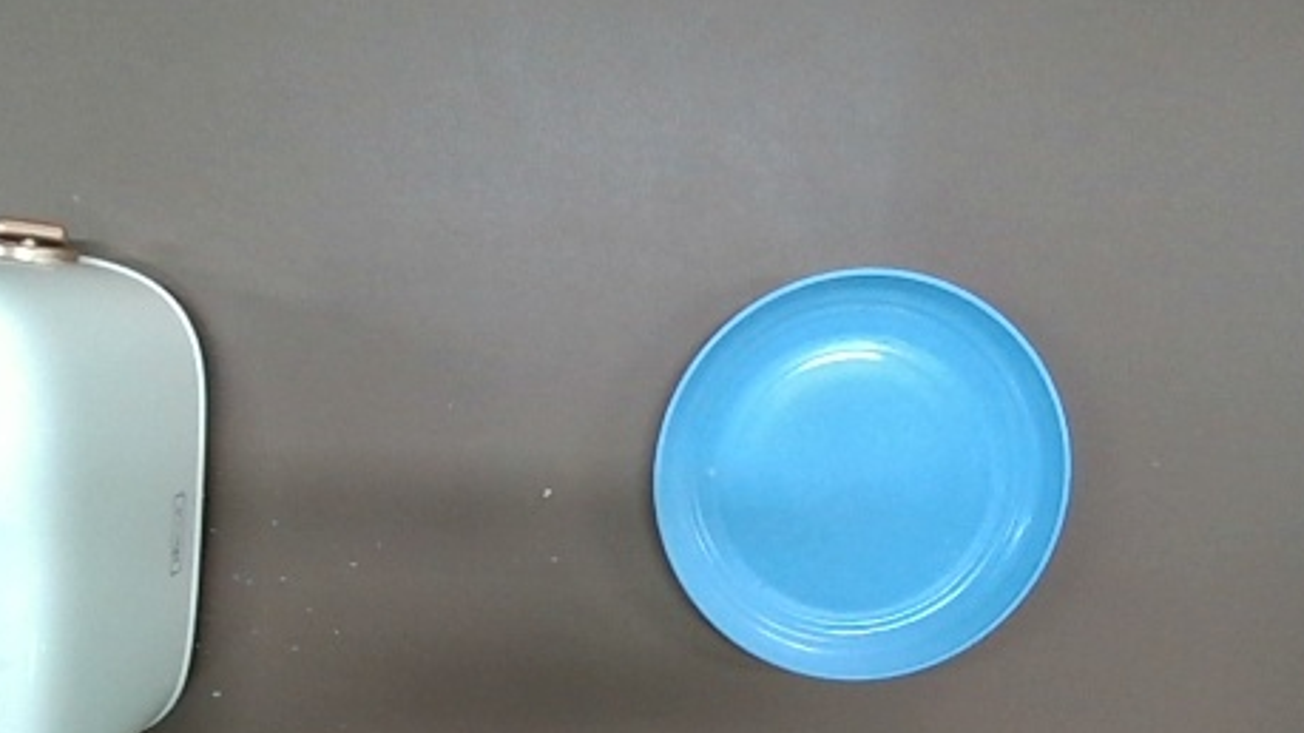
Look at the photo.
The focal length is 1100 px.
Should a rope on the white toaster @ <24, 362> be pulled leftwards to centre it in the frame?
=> no
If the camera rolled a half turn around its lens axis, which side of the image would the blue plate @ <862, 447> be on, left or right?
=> left
